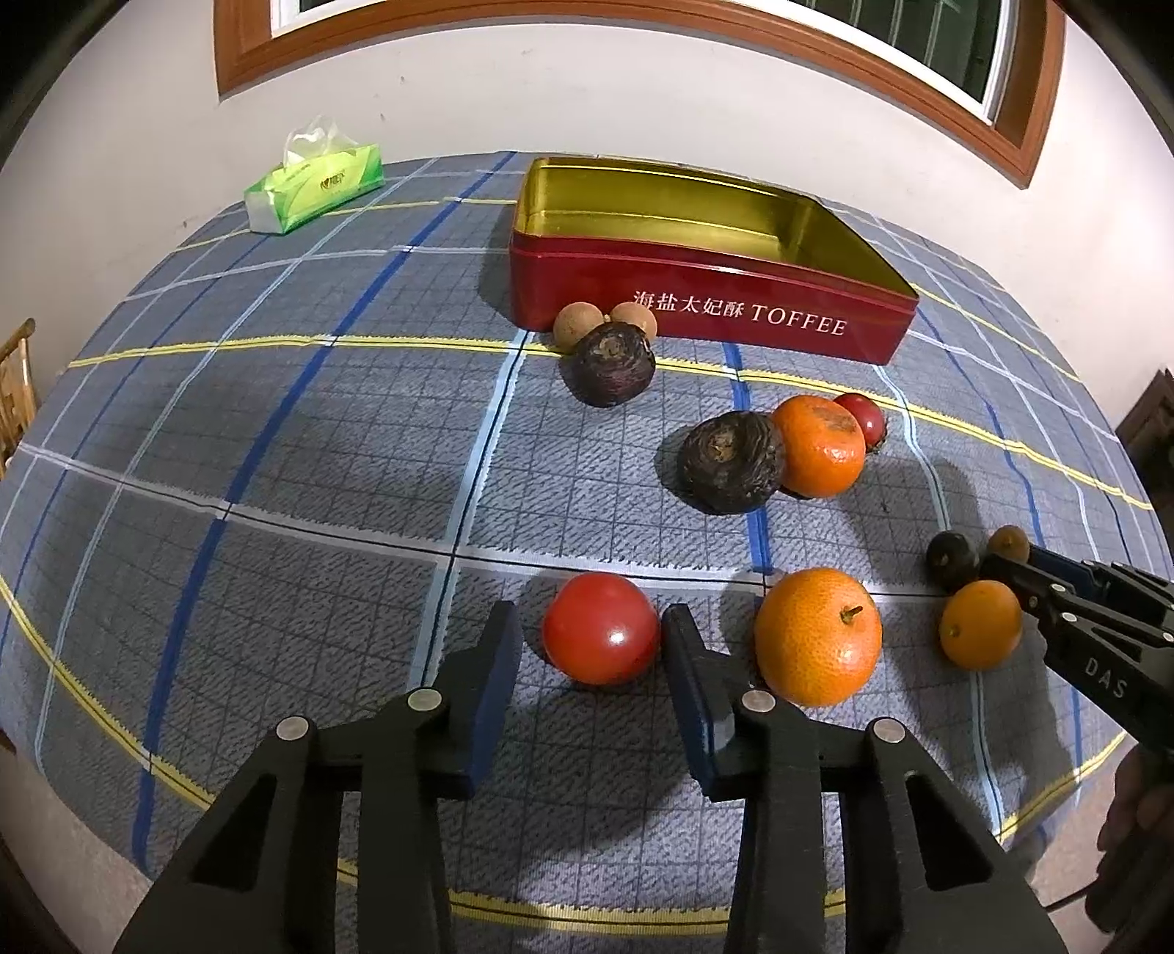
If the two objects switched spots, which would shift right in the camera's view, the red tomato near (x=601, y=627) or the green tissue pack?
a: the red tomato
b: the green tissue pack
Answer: b: the green tissue pack
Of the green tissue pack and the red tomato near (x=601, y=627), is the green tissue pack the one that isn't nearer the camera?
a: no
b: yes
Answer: b: yes
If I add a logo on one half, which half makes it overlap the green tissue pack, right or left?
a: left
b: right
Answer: a: left
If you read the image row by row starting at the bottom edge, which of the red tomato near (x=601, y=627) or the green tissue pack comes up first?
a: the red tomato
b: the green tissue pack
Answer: a: the red tomato
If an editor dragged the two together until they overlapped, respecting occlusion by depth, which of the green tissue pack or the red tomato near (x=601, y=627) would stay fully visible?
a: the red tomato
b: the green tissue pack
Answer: a: the red tomato
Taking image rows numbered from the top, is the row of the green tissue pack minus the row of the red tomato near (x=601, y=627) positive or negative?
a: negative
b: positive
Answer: a: negative
